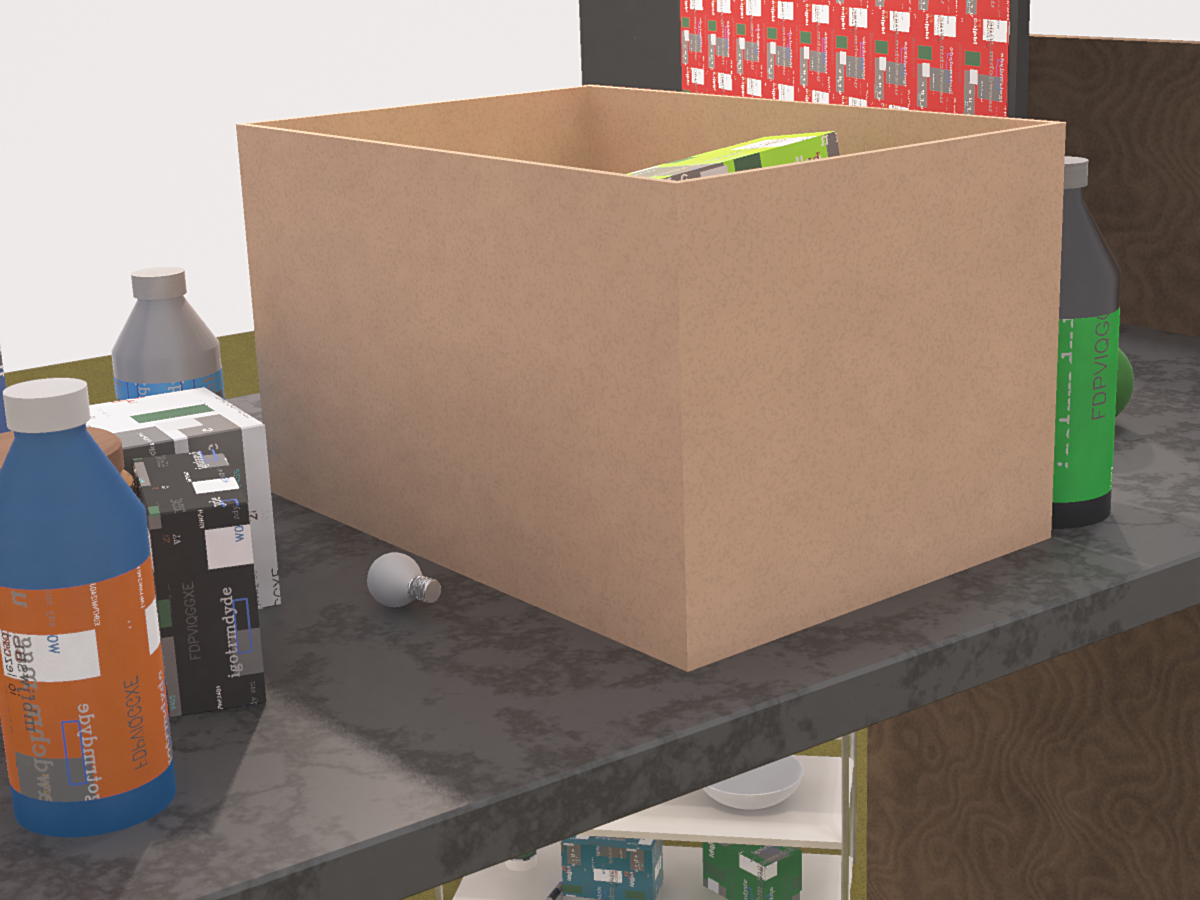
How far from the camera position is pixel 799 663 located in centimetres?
83.5

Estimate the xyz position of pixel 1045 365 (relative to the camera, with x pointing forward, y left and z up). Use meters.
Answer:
(0.953, -0.230, 0.044)

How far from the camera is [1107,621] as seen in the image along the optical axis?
922mm

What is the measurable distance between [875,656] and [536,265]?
0.238 metres

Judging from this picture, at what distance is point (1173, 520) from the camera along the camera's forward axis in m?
1.006

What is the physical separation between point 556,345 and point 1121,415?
1.660ft

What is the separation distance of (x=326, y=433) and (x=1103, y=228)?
2.348ft

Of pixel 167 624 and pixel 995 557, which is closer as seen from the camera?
pixel 167 624

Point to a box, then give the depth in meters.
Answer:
(202, 581), 0.790 meters

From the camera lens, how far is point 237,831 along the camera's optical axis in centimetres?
70.0

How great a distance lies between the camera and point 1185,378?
1295 mm

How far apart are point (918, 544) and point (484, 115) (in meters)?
0.419

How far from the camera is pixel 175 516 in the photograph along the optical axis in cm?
77.9

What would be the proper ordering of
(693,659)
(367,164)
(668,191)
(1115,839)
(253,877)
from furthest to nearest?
(1115,839) → (367,164) → (693,659) → (668,191) → (253,877)

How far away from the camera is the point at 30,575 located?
670 mm

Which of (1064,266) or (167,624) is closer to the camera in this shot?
(167,624)

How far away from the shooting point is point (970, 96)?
1135mm

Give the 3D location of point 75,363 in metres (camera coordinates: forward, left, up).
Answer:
(5.625, 1.599, 0.264)
